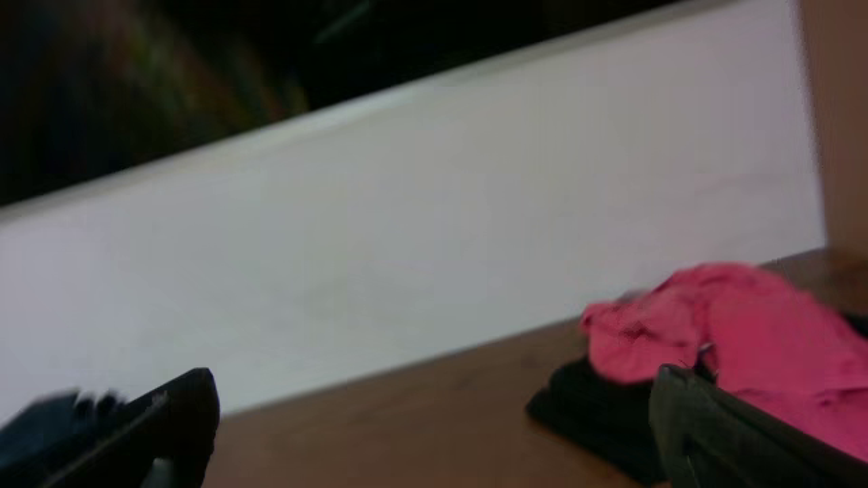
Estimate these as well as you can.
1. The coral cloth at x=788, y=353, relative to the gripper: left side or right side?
right
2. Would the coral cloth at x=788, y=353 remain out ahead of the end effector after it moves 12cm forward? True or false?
true
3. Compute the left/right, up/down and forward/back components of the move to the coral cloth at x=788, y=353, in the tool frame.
right: 30.5cm; down: 17.0cm; forward: 23.0cm
